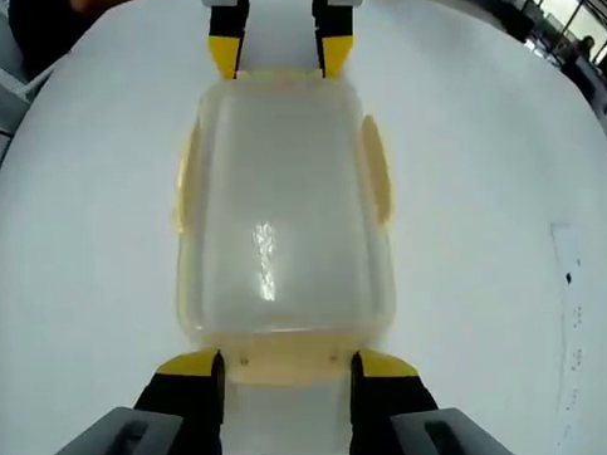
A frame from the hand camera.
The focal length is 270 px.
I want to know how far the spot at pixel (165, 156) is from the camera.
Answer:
It's about 0.156 m away.
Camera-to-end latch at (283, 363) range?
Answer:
Maybe 0.118 m.
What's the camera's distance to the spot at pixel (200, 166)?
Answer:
The camera is 0.151 m from the spot at pixel (200, 166).
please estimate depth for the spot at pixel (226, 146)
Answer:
About 0.157 m.
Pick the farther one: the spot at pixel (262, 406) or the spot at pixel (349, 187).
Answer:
Looks like the spot at pixel (349, 187).
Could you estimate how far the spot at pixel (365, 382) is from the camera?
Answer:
Approximately 0.083 m.
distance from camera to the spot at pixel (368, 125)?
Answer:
Its depth is about 0.173 m.
